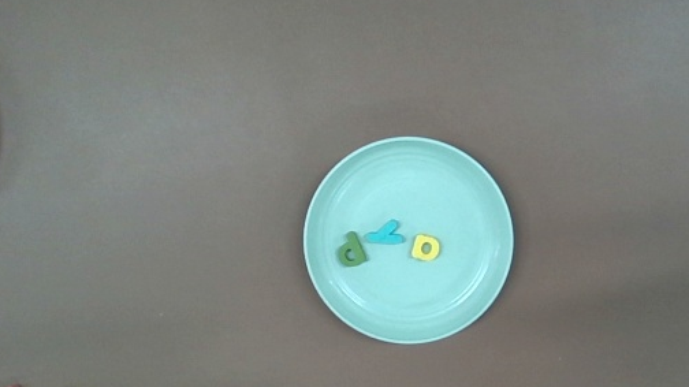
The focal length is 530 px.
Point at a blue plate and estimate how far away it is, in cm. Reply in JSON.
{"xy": [408, 233], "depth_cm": 52.1}
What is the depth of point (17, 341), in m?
0.557
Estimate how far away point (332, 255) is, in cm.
52.3
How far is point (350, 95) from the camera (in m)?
0.497
